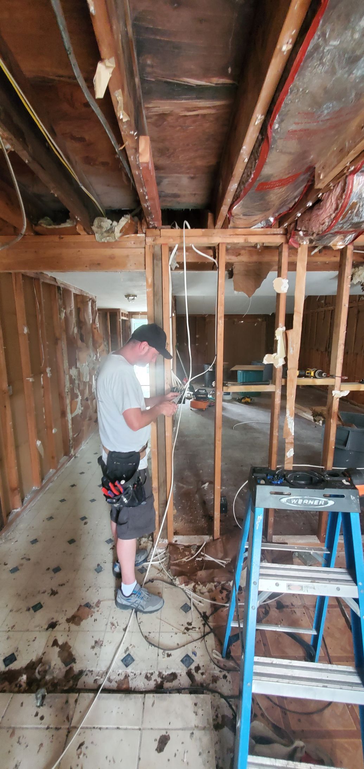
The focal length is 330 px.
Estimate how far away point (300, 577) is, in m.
1.413
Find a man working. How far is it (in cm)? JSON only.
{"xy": [128, 441], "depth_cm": 206.5}
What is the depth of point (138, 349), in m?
2.061
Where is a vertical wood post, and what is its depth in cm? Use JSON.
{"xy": [336, 367], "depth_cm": 246.0}
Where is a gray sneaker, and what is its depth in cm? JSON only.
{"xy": [140, 600], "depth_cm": 213.3}
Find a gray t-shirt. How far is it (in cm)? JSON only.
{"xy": [116, 404], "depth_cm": 197.5}
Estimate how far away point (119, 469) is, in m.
2.076
